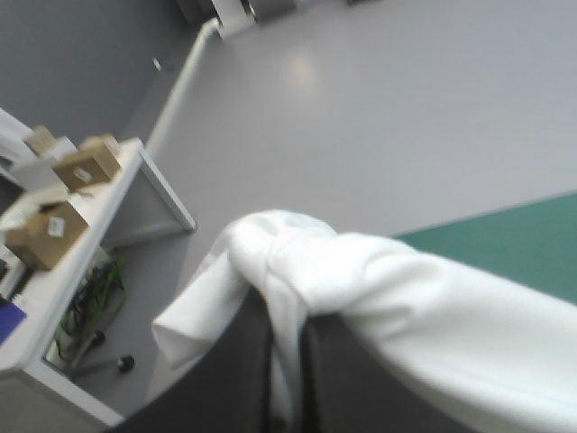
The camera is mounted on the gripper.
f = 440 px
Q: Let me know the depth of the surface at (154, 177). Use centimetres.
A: 233.2 cm
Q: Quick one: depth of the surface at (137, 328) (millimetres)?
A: 2063 mm
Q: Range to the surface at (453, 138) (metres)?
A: 2.104 m
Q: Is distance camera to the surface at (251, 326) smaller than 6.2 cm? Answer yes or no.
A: no
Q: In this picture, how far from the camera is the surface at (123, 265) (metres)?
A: 2.422 m
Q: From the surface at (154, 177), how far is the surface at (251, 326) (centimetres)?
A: 234.3 cm
